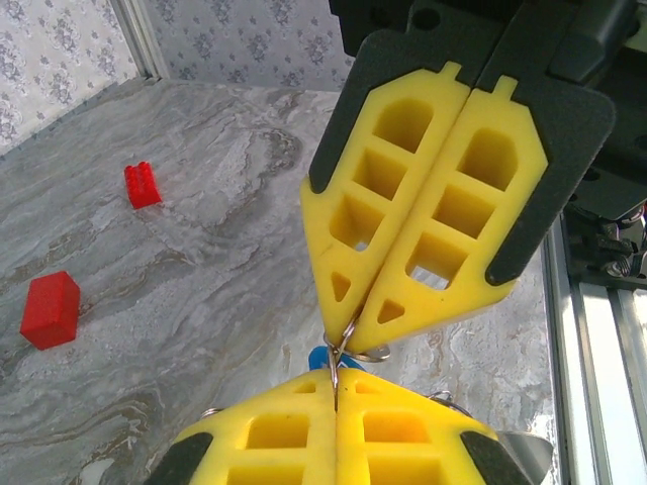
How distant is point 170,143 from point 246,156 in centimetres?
12.5

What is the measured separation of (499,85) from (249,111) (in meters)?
0.589

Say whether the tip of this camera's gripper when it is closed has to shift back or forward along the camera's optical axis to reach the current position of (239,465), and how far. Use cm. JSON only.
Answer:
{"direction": "back", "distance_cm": 3.4}

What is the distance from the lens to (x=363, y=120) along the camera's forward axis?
0.283ft

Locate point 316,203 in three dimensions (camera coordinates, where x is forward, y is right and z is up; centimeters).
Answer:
(9.0, -0.3, 0.9)

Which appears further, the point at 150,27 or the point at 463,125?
the point at 150,27

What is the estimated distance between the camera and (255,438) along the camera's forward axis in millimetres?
71

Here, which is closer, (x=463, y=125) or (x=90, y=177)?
(x=463, y=125)

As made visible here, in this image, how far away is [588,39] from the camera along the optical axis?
0.237 feet

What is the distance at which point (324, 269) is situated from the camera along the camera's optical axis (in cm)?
9.0

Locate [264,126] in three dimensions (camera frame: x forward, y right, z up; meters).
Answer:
(0.580, -0.094, 0.170)

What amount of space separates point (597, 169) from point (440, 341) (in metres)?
0.229

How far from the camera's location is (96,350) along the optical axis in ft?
1.086

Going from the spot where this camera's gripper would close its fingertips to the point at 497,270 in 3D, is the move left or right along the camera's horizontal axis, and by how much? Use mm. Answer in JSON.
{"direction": "right", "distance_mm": 32}

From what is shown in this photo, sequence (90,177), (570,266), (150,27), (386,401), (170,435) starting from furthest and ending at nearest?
1. (150,27)
2. (90,177)
3. (570,266)
4. (170,435)
5. (386,401)

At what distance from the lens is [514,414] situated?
0.272m

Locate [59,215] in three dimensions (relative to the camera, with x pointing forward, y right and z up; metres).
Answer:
(0.464, -0.318, 0.032)

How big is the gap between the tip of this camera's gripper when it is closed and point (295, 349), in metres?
0.234

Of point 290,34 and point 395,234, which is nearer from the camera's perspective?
point 395,234

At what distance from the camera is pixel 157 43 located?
2.582 feet

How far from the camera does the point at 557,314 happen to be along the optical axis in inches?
12.89

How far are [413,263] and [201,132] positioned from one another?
55.6 cm

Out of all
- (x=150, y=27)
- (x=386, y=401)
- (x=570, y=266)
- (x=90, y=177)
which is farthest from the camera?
(x=150, y=27)

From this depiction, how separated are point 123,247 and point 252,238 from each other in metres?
0.138

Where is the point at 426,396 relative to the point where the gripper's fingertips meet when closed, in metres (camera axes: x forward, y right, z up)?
(0.193, 0.069, -0.076)

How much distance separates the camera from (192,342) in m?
0.331
